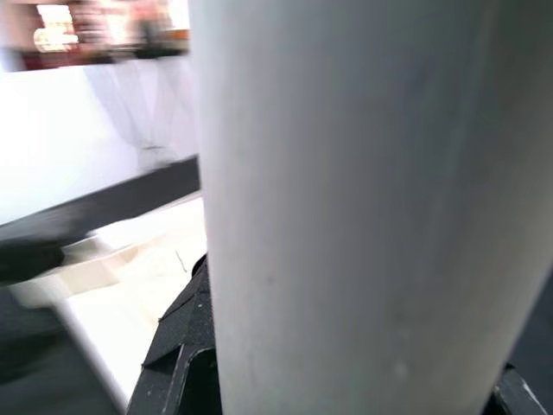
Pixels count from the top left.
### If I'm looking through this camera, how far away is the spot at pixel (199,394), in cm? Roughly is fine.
6

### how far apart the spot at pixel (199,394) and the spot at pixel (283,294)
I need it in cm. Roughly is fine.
3

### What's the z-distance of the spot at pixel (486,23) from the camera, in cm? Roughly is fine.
3

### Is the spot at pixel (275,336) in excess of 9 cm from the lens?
nope

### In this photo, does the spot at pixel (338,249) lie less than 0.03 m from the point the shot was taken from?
nope

